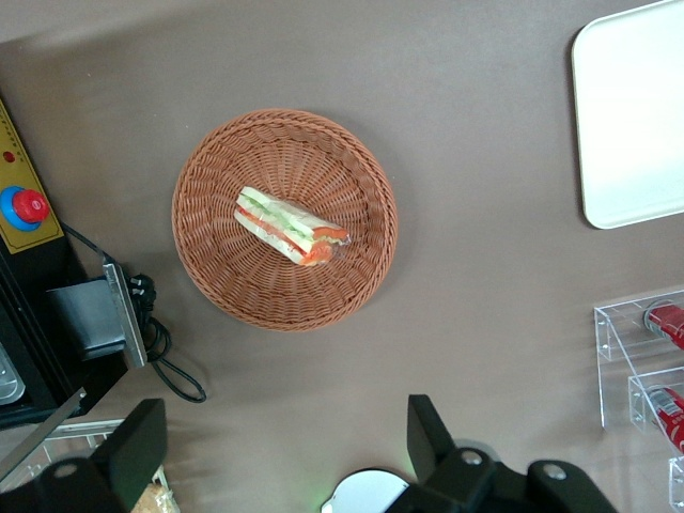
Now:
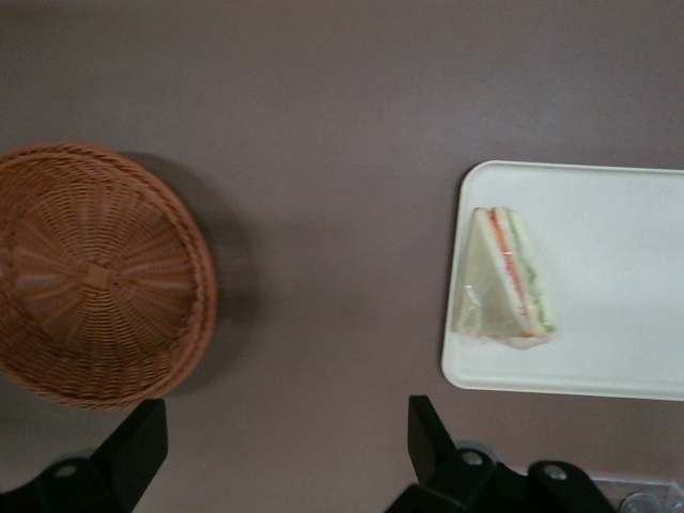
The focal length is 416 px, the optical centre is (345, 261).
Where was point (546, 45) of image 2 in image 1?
out of view
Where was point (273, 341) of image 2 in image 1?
[436, 237]
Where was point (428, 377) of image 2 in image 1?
[574, 230]
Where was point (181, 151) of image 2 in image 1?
[327, 97]
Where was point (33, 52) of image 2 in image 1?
[193, 54]
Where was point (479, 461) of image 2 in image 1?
on the gripper
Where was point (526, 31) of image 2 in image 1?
out of view
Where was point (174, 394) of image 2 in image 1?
[365, 306]
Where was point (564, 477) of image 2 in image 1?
on the gripper
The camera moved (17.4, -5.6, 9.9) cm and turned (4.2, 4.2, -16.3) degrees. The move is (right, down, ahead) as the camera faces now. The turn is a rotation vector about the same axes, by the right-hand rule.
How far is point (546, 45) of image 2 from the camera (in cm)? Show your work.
Match in image 1: out of view, so can't triangulate
Estimated depth ≈ 41.9 cm
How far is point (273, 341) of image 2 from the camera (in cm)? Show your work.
Match in image 1: (436, 237)
Lens distortion: small
Without the rotation = (436, 237) rotated by (-4.2, -4.2, 16.3) degrees = (404, 289)
Disparity in x = 404 − 273 = 131 px
Pixels from centre = 404 − 345 = 59 px
Depth = (focal length × move right − pixels from centre × move ahead) / disparity = (416 × 17.4 − 59 × 9.9) / 131 = (7238.4 − 584.1) / 131 = 6654.3 / 131 = 50.8 cm
